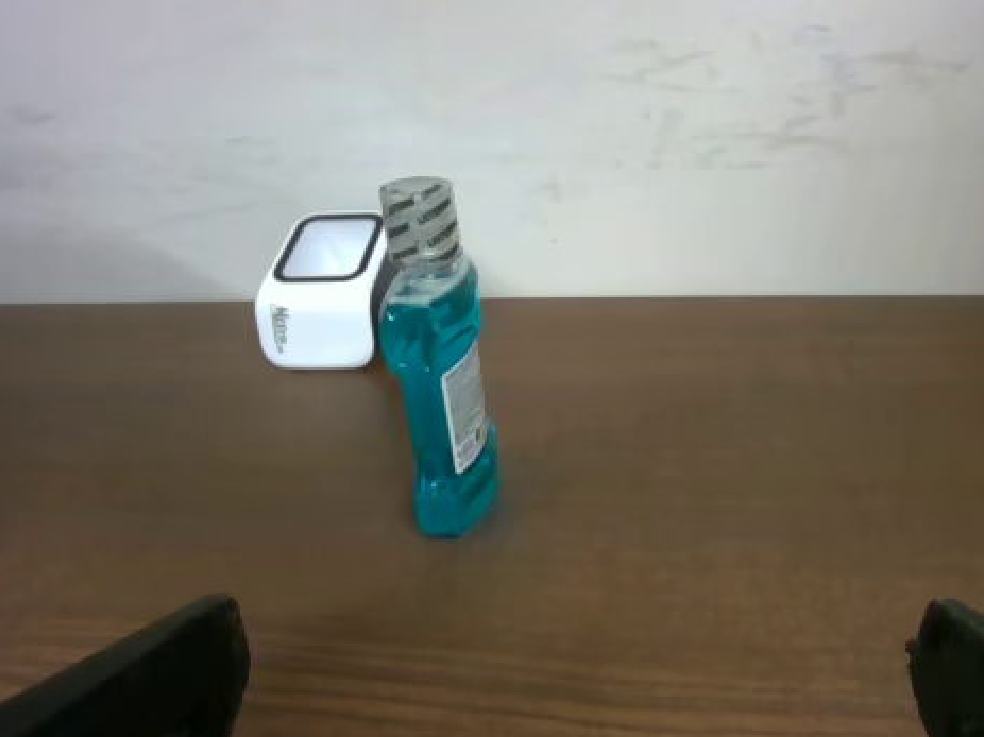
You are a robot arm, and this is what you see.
remaining fingertip advance to the blue bottle at [434, 315] (centimeters) = 21.0
left or right from the fingertips to the blue bottle at [434, 315] = left
